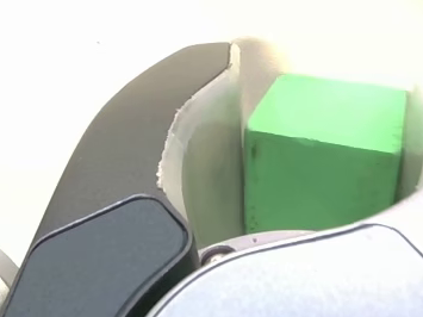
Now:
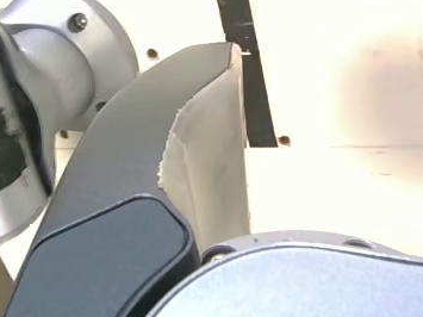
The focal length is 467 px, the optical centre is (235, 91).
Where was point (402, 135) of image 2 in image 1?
out of view
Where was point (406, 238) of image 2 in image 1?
out of view
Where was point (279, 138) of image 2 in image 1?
out of view
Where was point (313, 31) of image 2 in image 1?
out of view
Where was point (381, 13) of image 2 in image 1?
out of view
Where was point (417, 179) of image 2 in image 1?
out of view
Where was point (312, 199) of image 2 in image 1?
out of view
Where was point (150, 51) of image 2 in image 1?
out of view
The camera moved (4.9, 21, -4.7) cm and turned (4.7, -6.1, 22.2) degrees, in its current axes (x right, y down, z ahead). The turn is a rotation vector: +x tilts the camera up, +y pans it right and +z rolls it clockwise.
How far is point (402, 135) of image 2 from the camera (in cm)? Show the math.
Match in image 1: out of view, so can't triangulate
Estimated depth ~ 28.4 cm
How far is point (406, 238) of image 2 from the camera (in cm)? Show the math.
Match in image 1: out of view, so can't triangulate
Estimated depth ~ 31.8 cm
